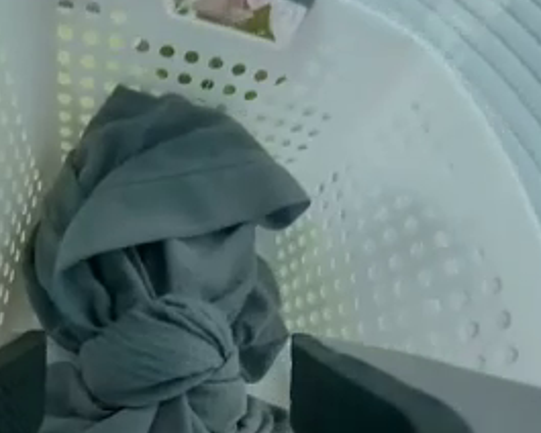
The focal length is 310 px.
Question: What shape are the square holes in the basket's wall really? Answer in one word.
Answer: Round

Question: I want to know how far the grey garment @ column 160, row 272 is from the spot at column 139, row 5.
Answer: approx. 0.145 meters

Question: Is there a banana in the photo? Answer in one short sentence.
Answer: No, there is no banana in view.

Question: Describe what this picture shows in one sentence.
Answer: A knotted, crumpled grey cloth lies inside a white plastic basket with rows of holes, with dark gripper fingers at the bottom edge.

